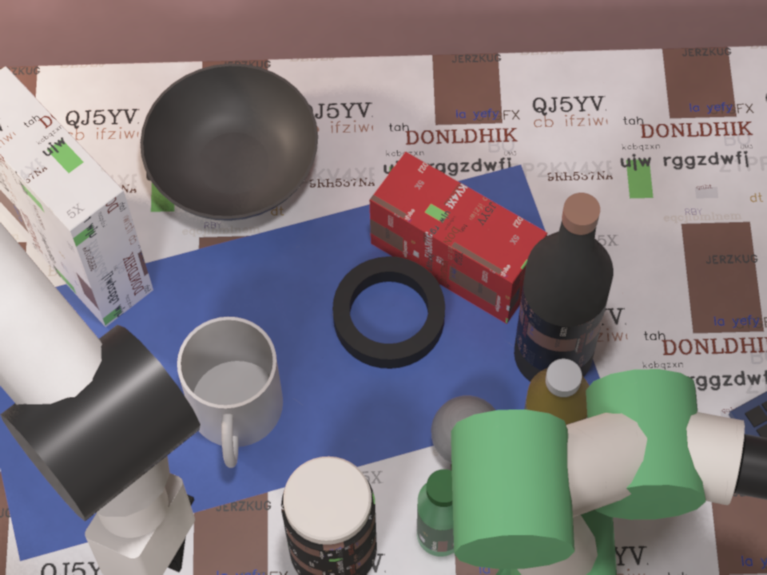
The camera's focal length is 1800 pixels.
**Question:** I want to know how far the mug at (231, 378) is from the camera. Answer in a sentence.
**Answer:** It's roughly 172 centimetres from the lens.

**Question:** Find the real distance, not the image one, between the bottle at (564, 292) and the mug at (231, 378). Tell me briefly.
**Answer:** Roughly 36 centimetres.

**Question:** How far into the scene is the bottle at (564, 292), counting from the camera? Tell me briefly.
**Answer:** 153 centimetres.

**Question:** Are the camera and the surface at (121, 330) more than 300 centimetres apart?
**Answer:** No

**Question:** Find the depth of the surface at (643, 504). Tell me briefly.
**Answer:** Looks like 137 centimetres.

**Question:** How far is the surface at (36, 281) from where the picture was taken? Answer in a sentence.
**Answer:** It's about 114 centimetres away.

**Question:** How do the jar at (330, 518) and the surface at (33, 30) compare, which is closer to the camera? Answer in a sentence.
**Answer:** I'd say the jar at (330, 518).

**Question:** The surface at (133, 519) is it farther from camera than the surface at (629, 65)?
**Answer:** No

